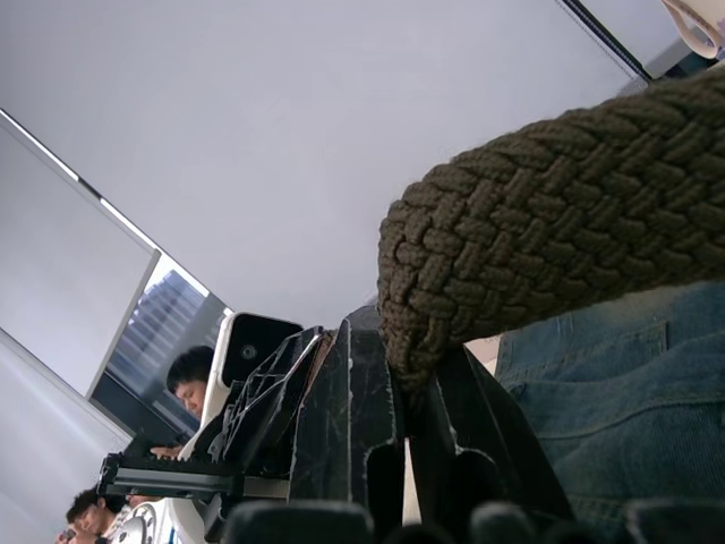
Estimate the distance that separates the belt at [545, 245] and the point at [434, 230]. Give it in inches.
0.7in
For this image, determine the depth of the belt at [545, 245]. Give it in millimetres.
68mm
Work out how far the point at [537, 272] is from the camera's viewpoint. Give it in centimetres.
6.8cm
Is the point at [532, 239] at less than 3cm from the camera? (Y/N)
N
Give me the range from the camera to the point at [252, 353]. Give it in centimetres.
21.9cm
